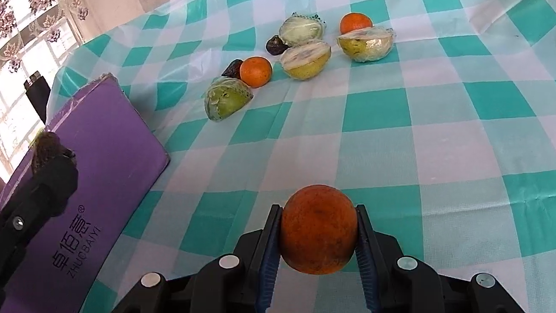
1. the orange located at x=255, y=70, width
41mm or so.
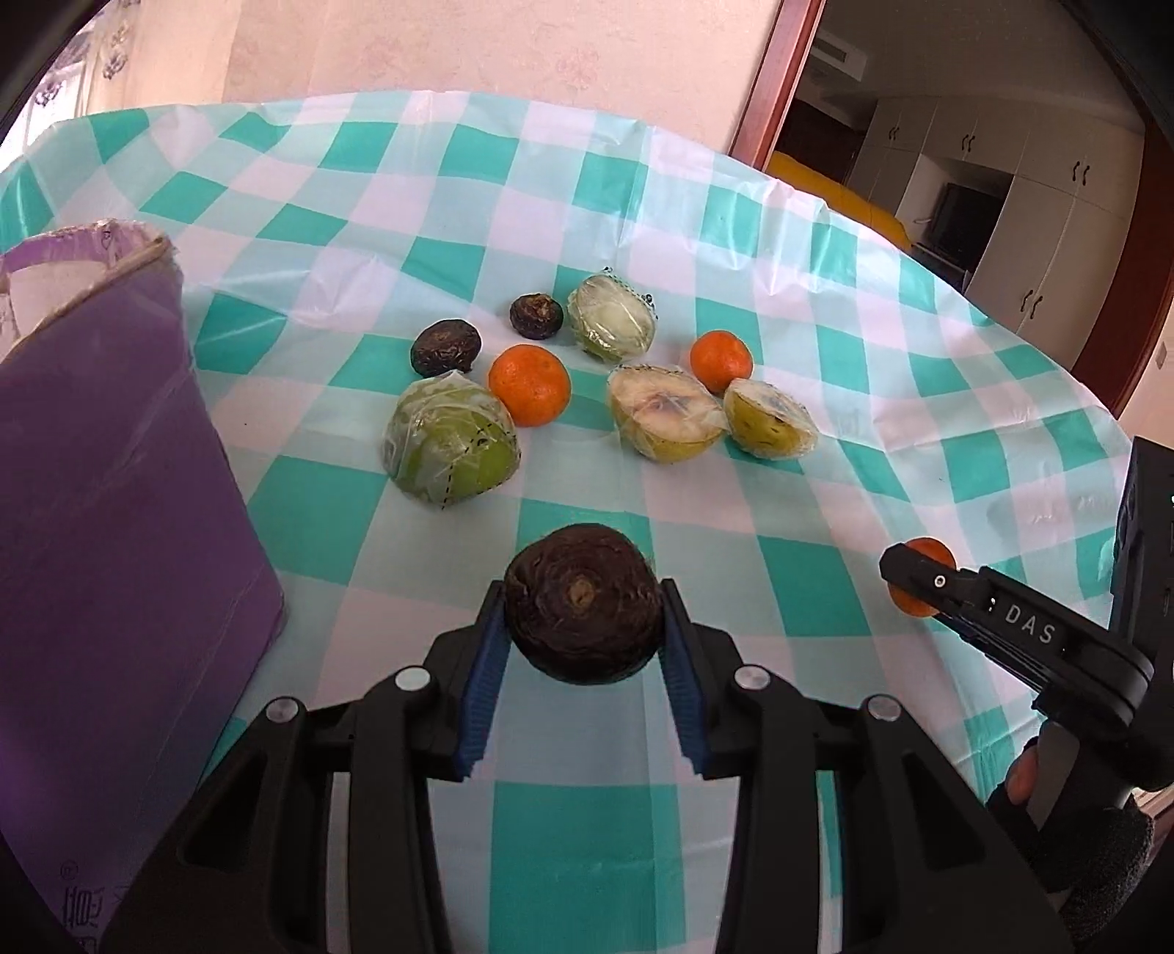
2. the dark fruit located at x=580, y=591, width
38mm or so.
